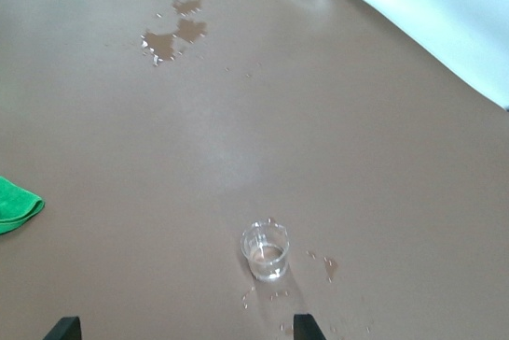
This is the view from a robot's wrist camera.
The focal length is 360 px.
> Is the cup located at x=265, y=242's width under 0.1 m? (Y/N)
Y
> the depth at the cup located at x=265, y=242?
~437 mm
